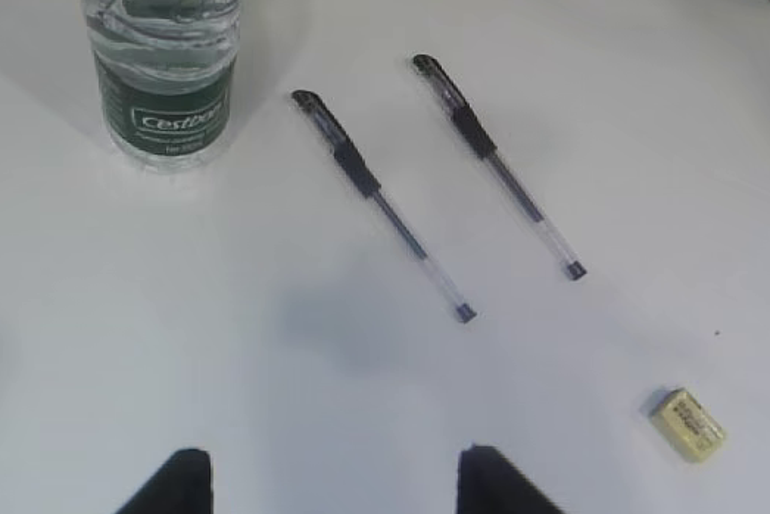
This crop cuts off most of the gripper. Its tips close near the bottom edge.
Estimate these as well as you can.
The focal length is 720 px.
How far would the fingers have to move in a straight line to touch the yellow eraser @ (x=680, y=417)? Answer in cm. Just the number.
30.7
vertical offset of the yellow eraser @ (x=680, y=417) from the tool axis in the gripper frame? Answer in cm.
down: 11.1
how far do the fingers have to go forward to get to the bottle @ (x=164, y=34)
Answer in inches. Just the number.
7.1
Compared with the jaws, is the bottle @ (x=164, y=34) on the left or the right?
left
